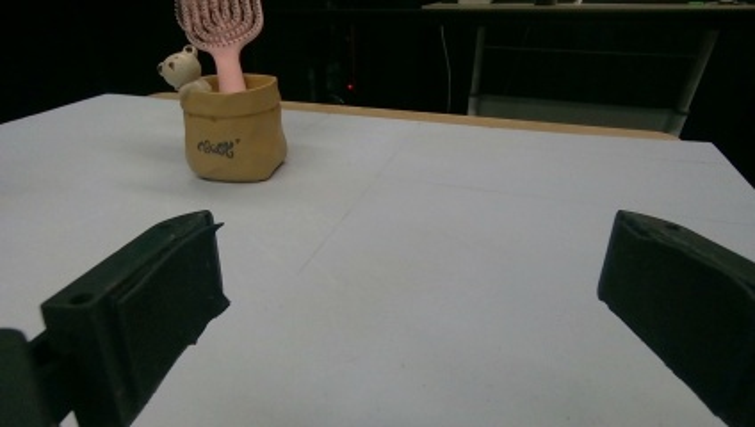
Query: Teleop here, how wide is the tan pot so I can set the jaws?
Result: Around 8cm
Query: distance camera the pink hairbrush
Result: Around 34cm
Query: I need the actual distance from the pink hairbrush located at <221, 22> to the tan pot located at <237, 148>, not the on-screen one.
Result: Around 12cm
